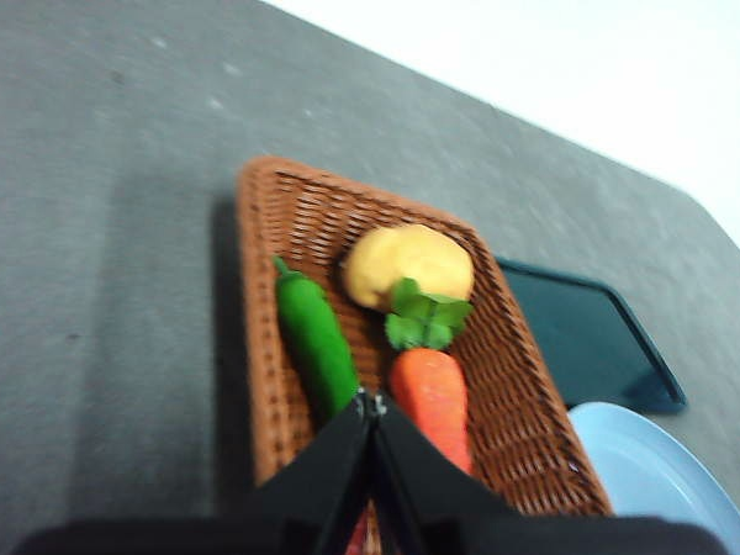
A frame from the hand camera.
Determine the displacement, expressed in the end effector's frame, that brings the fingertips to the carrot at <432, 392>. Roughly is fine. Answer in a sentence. The TCP reaches the carrot at <432, 392> after a tool-frame translation of 0.03m right, 0.09m down and 0.16m forward.
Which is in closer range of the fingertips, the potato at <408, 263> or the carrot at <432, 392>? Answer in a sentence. Of the potato at <408, 263> and the carrot at <432, 392>, the one with less distance to the fingertips is the carrot.
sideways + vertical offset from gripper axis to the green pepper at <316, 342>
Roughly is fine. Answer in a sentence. To center the green pepper at <316, 342> on the tool axis, the gripper moves 0.03m left and 0.06m down.
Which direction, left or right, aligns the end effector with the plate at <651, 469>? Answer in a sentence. In this image, the plate at <651, 469> sits on the gripper's right.
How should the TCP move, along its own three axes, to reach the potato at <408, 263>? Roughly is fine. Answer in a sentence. In the end effector's own frame, reaching the potato at <408, 263> takes a move of 0.02m right, 0.03m down and 0.21m forward.
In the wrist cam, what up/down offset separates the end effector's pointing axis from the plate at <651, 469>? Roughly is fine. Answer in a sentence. The up/down offset of the plate at <651, 469> from the tool axis, in the gripper's frame, is 0.21m down.
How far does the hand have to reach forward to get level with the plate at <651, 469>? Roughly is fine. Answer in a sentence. In the gripper's forward direction, the gap from the tips to the plate at <651, 469> measures 0.25m.
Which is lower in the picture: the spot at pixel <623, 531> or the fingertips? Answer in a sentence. The spot at pixel <623, 531> is lower in the picture.
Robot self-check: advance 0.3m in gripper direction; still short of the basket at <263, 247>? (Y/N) N
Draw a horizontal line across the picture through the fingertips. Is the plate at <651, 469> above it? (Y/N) N.
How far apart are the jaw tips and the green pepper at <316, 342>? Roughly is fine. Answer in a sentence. The Euclidean distance from the gripper fingertips to the green pepper at <316, 342> is 0.17m.
